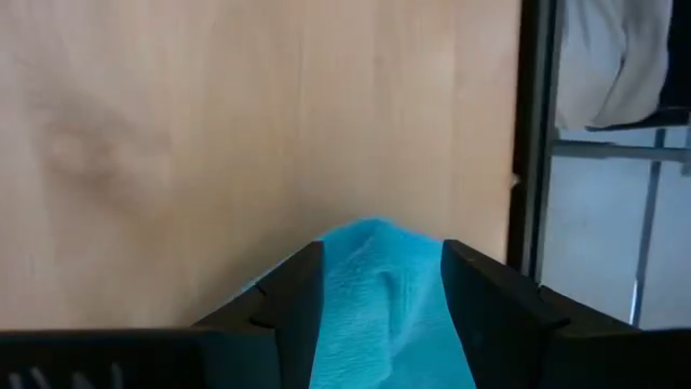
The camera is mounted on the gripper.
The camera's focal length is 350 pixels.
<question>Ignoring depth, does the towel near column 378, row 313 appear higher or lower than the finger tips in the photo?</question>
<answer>lower</answer>
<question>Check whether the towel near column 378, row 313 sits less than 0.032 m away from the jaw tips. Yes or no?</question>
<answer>no</answer>
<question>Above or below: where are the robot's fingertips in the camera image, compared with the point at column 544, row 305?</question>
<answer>above</answer>
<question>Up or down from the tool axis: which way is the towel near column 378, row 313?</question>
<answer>down</answer>
